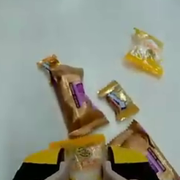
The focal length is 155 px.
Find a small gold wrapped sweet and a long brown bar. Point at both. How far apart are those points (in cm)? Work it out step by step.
Small gold wrapped sweet: at (118, 99), depth ≈ 15.9 cm
Long brown bar: at (71, 96), depth ≈ 14.7 cm
Difference across the image ≈ 4.8 cm
Depth difference = 15.9 - 14.7 = 1.2 cm
Total distance = √(difference across the image² + depth difference²) = √(4.8² + 1.2²) = 4.9 cm
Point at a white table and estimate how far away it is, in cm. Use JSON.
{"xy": [32, 27], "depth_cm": 24.8}
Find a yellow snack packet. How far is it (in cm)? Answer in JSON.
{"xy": [85, 177], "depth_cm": 9.8}
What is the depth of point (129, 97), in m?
0.161
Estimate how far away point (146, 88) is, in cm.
17.4
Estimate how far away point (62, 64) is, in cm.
17.8
